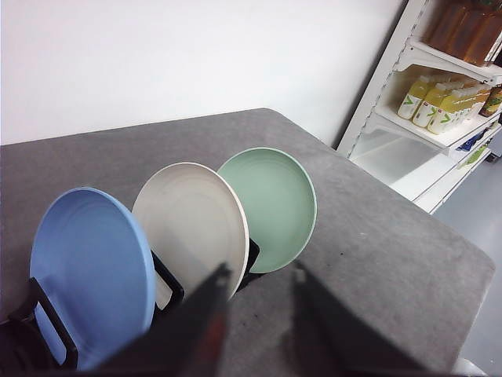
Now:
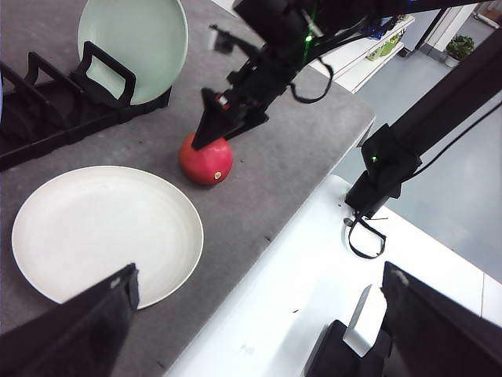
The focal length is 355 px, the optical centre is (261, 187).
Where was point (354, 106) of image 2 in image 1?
[471, 256]
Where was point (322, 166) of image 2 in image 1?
[450, 347]
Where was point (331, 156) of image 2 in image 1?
[458, 332]
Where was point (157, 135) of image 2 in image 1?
[271, 305]
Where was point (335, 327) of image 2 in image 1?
out of view
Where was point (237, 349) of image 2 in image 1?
out of view
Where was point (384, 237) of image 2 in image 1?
out of view
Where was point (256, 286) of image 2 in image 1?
out of view
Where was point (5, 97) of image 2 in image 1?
hidden
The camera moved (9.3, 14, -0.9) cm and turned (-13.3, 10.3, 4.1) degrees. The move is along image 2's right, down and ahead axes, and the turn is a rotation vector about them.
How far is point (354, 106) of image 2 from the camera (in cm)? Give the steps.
Same point in image 1: (471, 256)
Lens distortion: small
With the camera's turn undone = (471, 256) rotated by (13.3, -10.3, -4.1) degrees = (391, 159)
Parallax in y = 159 - 106 = 53 px
Pixels from centre = 159 - 187 = -28 px
Depth = (focal length * move down - pixels from centre * move ahead) / parallax = (355 * 14 - (-28) * (-0.9)) / 53 = (4970 - 25.2) / 53 = 4944.8 / 53 = 93.3 cm
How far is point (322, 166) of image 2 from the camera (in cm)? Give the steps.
Same point in image 1: (450, 347)
Lens distortion: small
With the camera's turn undone = (450, 347) rotated by (13.3, -10.3, -4.1) degrees = (372, 238)
Parallax in y = 238 - 166 = 72 px
Pixels from centre = 238 - 187 = 51 px
Depth = (focal length * move down - pixels from centre * move ahead) / parallax = (355 * 14 - 51 * (-0.9)) / 72 = (4970 - (-45.9)) / 72 = 5015.9 / 72 = 69.7 cm
